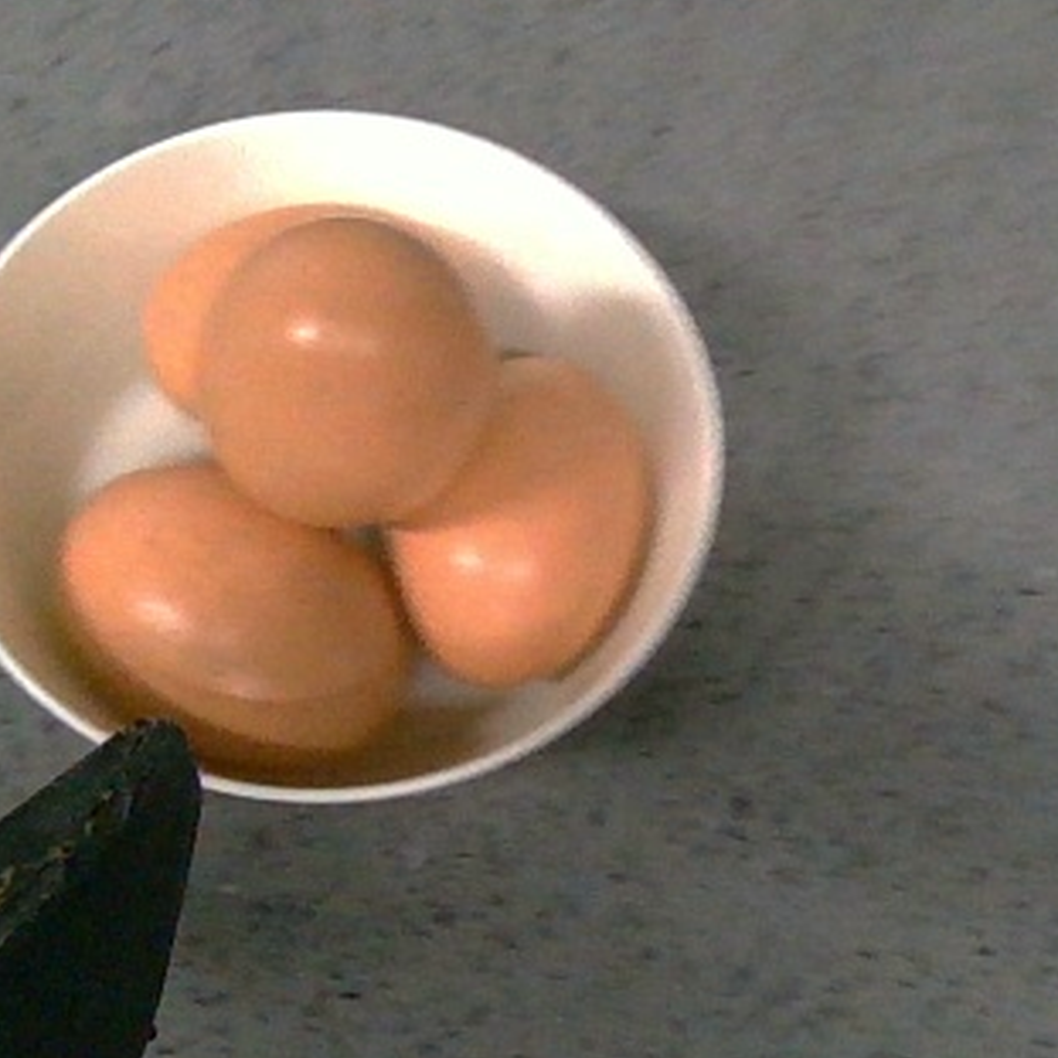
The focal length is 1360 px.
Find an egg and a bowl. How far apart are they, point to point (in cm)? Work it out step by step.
Egg: at (518, 566), depth: about 20.9 cm
Bowl: at (42, 403), depth: about 21.9 cm
Offset in the image plane: about 8.2 cm
Depth offset = 21.9 - 20.9 = 1.0 cm
Distance = sqrt(offset in the image plane^2 + depth offset^2) = sqrt(8.2^2 + 1.0^2) = 8.3 cm
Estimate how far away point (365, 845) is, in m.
0.225
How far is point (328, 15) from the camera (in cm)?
31.4
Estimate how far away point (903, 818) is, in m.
0.243
